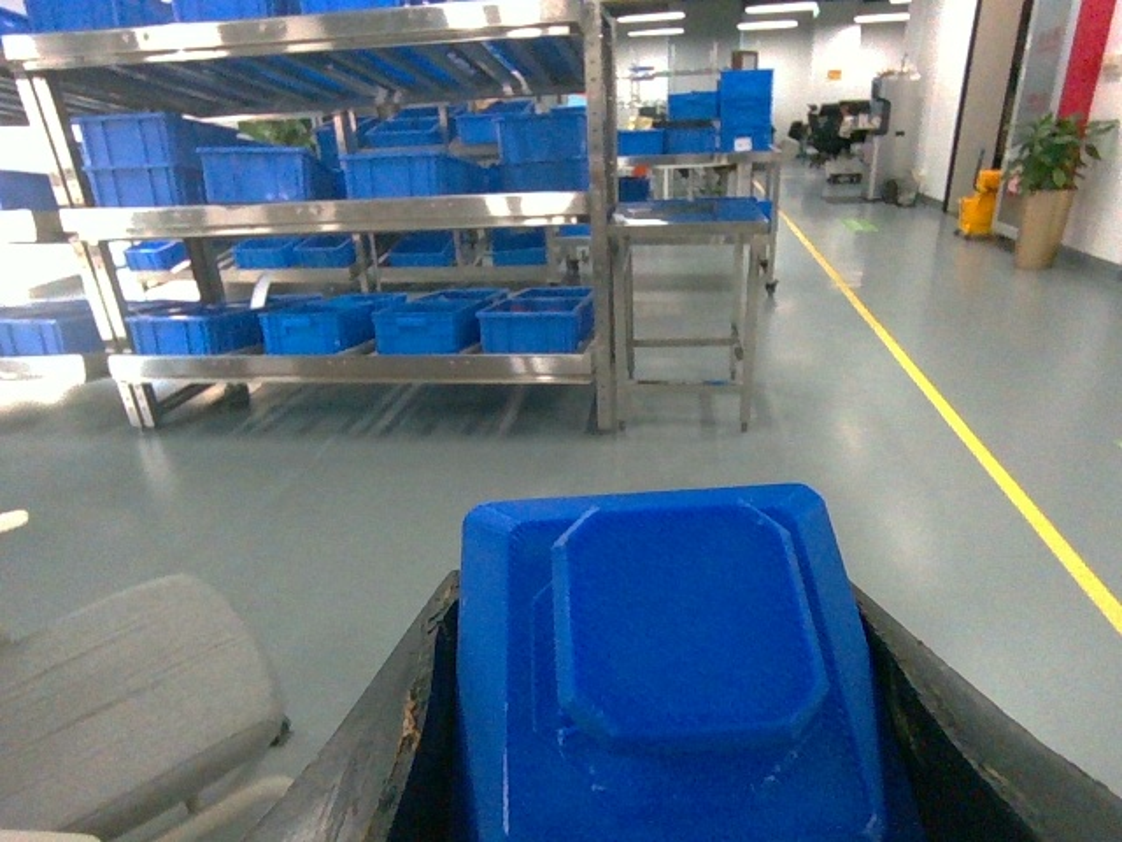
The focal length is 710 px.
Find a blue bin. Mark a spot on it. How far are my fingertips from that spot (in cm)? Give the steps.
Where the fingertips would meet: at (638, 598), depth ≈ 10.0 cm
Blue bin: at (663, 685), depth ≈ 6.8 cm
Forward = object depth - fingertip depth = 6.8 - 10.0 = -3.2 cm
Right of the fingertips ≈ 0.0 cm
Down from the fingertips ≈ 0.1 cm
Distance = √(forward² + right² + down²) = √((-3.2)² + 0.0² + 0.1²) = 3.2 cm
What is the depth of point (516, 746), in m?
0.064
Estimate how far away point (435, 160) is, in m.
2.312
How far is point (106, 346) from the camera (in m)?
2.758
